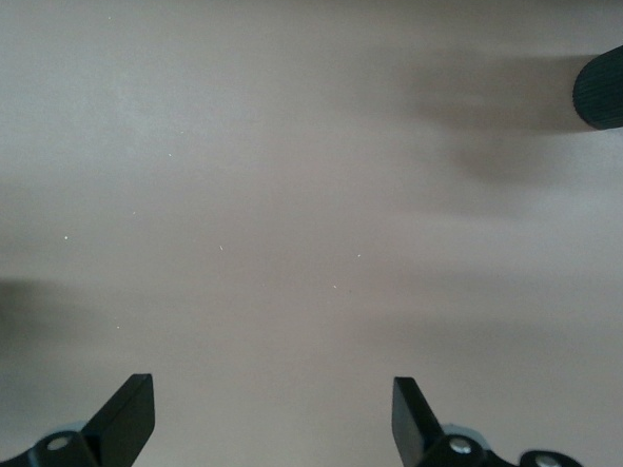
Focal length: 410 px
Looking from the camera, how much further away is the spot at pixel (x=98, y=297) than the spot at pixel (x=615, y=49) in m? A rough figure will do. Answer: Approximately 0.10 m
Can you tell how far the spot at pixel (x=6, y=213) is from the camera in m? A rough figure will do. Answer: Approximately 0.56 m
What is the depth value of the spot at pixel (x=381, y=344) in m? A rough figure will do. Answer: Approximately 0.59 m
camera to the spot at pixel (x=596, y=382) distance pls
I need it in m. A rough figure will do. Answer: Approximately 0.60 m
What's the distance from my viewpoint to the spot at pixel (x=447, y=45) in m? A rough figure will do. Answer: Approximately 0.53 m
